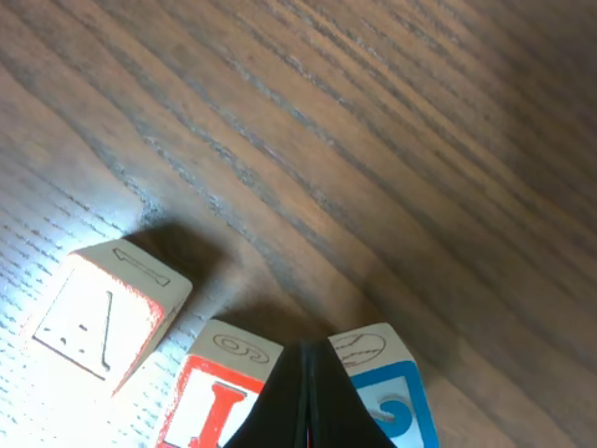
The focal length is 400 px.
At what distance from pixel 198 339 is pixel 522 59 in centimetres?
13.5

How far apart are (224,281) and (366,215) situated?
5.2 cm

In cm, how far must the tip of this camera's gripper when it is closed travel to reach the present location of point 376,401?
2.7

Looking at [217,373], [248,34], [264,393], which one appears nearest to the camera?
[264,393]

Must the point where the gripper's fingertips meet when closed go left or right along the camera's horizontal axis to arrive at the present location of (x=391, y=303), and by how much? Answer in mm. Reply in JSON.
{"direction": "right", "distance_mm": 31}

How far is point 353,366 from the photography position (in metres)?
0.112

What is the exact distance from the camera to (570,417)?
5.51 inches

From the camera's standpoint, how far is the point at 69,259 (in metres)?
0.104

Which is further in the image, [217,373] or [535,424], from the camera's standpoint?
[535,424]

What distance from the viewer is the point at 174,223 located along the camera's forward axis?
0.437ft

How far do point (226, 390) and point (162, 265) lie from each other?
0.046 metres

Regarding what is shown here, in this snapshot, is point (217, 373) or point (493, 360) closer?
point (217, 373)

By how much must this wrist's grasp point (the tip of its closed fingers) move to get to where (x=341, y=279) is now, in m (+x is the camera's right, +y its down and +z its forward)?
(0.014, -0.016, 0.040)

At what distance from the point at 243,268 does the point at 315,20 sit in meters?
0.084

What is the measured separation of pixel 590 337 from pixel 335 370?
0.374ft

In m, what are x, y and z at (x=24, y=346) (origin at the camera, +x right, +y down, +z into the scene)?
(-0.072, 0.032, 0.106)

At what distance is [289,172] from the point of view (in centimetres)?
13.3

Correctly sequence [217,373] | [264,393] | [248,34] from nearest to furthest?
[264,393], [217,373], [248,34]

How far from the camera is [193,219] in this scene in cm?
13.3

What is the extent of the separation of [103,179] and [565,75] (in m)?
0.156

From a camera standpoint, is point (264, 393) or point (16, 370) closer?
point (264, 393)

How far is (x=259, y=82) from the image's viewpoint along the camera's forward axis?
0.428 ft

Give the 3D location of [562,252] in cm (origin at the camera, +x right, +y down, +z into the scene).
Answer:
(9.0, 1.0, 13.6)

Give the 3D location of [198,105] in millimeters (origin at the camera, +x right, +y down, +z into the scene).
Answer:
(-32, -38, 131)

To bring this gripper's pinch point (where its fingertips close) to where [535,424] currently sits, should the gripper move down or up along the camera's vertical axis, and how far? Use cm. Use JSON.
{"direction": "down", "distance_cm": 3.6}

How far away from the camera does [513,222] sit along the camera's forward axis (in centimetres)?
13.5

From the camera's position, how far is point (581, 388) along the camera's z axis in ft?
0.457
